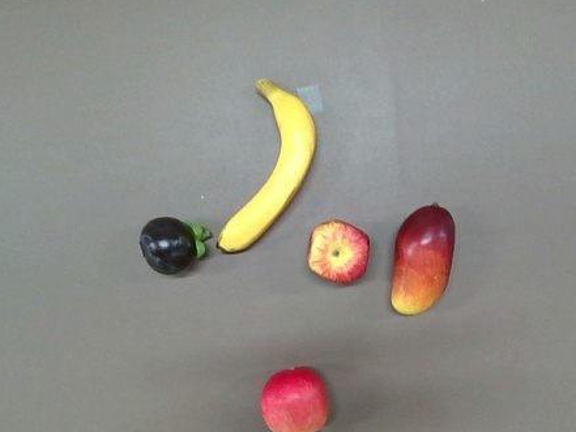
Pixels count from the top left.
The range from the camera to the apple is 52 cm.
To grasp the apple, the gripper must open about 6 cm.
